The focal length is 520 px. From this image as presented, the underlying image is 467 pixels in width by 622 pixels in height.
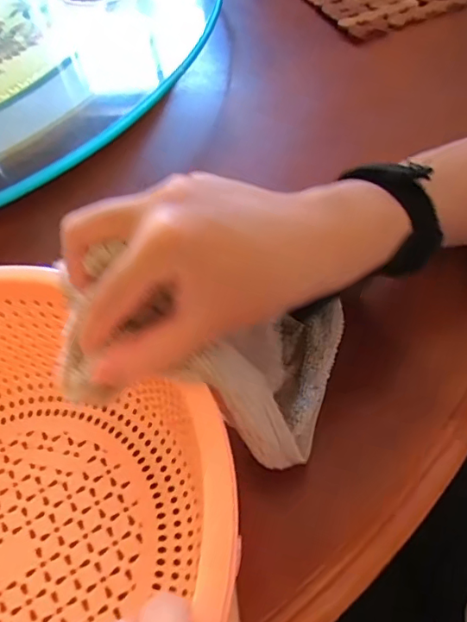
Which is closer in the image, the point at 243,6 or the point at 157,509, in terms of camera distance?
the point at 157,509

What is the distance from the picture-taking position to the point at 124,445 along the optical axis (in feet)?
1.005

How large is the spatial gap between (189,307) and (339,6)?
0.466 m

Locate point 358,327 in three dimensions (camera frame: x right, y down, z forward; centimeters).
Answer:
(8.4, 1.1, 35.0)

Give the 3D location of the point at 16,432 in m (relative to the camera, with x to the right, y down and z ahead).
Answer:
(-0.126, 0.070, 0.317)

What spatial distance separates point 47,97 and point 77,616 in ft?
1.239

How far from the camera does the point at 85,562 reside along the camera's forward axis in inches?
10.96

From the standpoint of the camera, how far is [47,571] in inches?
10.94

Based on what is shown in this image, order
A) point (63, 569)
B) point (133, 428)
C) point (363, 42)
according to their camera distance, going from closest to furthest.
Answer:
point (63, 569) < point (133, 428) < point (363, 42)

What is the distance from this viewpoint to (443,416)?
0.300m

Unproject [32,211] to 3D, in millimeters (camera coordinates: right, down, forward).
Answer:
(-167, -83, 437)

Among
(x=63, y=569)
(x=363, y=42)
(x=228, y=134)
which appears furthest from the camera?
(x=363, y=42)

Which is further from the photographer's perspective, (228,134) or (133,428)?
(228,134)

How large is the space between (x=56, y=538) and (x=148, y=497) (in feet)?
0.164

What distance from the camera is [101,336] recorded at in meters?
0.219

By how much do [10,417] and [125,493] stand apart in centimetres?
8.7

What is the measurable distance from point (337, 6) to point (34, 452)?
0.505 m

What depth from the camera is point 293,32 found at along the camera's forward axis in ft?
1.688

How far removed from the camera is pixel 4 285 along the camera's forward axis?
0.268 meters

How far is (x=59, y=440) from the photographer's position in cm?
31.2

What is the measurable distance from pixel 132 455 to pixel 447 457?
17.6 cm

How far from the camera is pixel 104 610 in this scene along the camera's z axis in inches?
10.49

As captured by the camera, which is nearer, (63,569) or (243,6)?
(63,569)
